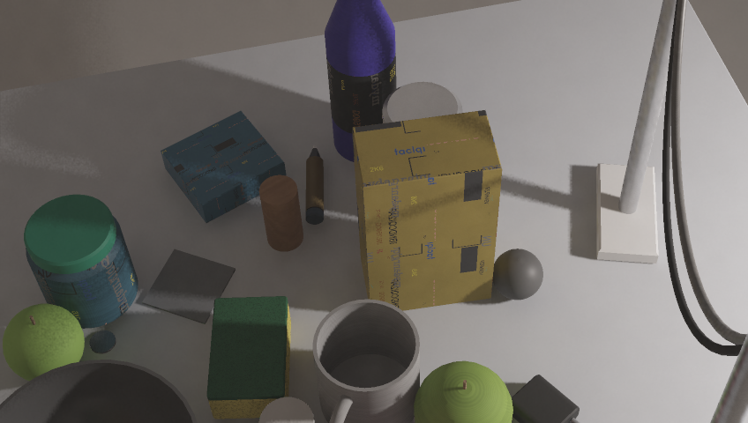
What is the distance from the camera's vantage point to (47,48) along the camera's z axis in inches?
98.50

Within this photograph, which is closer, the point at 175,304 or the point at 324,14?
the point at 175,304

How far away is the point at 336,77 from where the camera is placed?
101.0 cm

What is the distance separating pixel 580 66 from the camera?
3.794ft

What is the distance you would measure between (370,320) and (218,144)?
25.4 cm

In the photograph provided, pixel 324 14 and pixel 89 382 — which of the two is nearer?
pixel 89 382

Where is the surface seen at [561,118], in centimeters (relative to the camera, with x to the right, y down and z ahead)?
(17.8, -8.8, 111.5)

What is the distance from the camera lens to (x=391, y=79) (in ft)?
3.35

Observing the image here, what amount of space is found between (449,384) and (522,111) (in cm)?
34.9

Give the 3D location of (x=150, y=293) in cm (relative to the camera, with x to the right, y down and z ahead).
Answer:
(-19.1, 7.0, 100.4)

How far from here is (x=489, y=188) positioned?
873mm

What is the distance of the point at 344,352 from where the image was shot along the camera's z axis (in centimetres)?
94.7

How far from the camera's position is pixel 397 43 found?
1.18m

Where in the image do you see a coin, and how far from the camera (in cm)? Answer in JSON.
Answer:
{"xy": [102, 342], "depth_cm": 97.7}

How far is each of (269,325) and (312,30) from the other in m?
1.64

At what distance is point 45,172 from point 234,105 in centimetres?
18.8

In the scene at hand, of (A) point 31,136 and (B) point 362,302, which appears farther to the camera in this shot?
(A) point 31,136

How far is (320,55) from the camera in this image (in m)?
1.18

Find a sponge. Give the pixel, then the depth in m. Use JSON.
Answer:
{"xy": [249, 355], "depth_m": 0.924}
